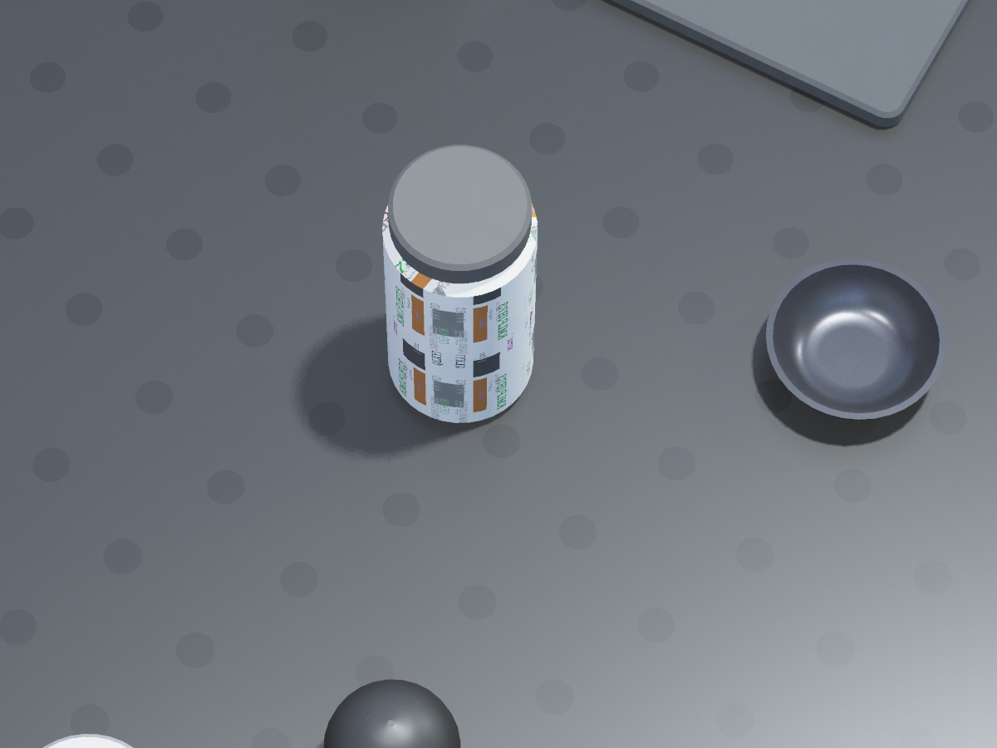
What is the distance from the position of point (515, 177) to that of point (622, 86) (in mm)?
201

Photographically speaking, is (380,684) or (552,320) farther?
(552,320)

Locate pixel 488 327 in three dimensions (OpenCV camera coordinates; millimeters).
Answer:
(-4, -19, 1573)

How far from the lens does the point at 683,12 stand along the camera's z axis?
1737 mm

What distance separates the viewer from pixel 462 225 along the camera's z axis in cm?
153.5

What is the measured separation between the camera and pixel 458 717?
1.595 meters

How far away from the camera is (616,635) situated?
161.2 cm

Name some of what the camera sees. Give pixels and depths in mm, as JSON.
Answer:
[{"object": "bowl", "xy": [856, 339], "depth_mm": 1671}]

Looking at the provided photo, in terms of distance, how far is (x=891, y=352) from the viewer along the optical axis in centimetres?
166.9

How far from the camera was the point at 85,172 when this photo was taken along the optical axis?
171.1cm

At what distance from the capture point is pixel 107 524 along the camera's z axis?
1.634 meters

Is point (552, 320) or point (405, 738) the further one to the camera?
point (552, 320)

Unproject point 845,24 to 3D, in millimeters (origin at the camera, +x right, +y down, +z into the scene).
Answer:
(160, -161, 1735)

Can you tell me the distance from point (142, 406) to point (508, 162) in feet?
0.718

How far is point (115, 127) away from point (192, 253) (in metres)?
0.075

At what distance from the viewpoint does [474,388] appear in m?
1.621

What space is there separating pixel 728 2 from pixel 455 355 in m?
0.253

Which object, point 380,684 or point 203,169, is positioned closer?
point 380,684
